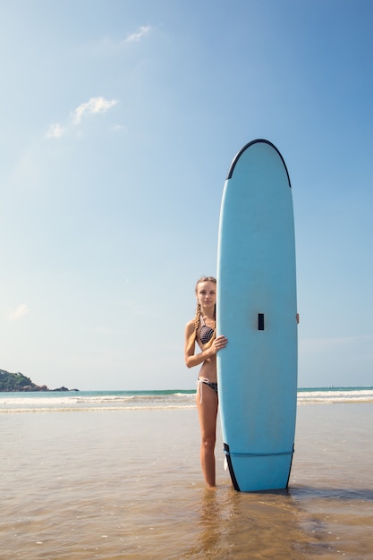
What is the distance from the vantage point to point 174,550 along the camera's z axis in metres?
2.16

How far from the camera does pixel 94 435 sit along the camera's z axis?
24.0ft

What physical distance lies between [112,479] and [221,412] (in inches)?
48.9

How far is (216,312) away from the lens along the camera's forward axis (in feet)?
12.1

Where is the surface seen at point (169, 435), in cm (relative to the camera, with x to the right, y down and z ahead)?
(-28, 252, 725)

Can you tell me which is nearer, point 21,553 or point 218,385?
point 21,553

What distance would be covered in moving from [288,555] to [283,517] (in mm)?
684

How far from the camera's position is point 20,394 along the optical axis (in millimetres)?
50844

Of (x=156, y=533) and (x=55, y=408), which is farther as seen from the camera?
(x=55, y=408)

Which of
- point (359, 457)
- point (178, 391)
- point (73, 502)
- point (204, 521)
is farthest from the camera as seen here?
point (178, 391)

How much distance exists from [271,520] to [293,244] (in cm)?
224

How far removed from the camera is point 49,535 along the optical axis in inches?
97.7

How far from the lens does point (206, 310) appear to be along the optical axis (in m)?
3.92

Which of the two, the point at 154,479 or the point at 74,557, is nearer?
the point at 74,557

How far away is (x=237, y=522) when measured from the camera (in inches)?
102

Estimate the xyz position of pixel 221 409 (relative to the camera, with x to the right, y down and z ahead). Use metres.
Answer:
(0.28, 1.03, 3.55)

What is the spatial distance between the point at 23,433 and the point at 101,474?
14.0ft

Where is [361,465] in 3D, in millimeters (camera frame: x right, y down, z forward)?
(1720, 1821, 4379)

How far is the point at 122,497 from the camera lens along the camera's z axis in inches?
131

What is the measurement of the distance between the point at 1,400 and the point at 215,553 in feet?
94.9

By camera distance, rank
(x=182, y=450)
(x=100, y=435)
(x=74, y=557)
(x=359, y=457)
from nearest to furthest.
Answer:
1. (x=74, y=557)
2. (x=359, y=457)
3. (x=182, y=450)
4. (x=100, y=435)

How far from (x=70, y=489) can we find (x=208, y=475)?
1129 mm

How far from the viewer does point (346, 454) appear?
16.3 feet
